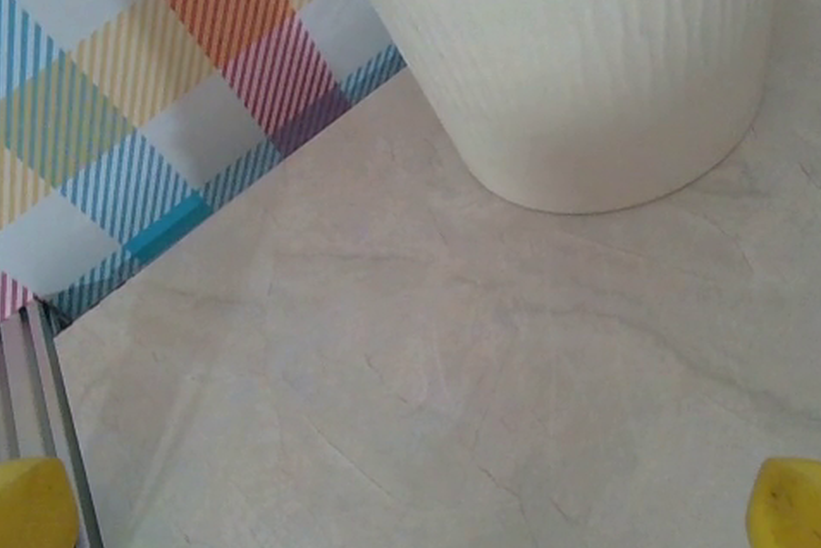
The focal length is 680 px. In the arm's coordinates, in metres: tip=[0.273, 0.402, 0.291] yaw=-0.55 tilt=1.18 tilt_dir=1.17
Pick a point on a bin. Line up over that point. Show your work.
Bin: pixel (582, 31)
Going straight down, the gripper lands: below the picture
Offset right in the picture ≈ 0.049 m
Offset up in the picture ≈ 0.248 m
Picture right, in the arm's axes = (cos(yaw), sin(yaw)) = (cos(-0.55), sin(-0.55)) = (0.853, -0.523)
Picture up, in the arm's axes = (-sin(yaw), cos(yaw)) = (0.523, 0.853)
Move = offset right · picture right + offset up · picture up = 0.049 · (0.853, -0.523) + 0.248 · (0.523, 0.853) = (0.172, 0.186) m
New position = tip + move = (0.273, 0.402) + (0.172, 0.186) = (0.445, 0.588) m
Length of the move = √(0.172² + 0.186²) = 0.253 m
Lined up already (within 0.02 m)? 0.253 ≥ 0.02, so no
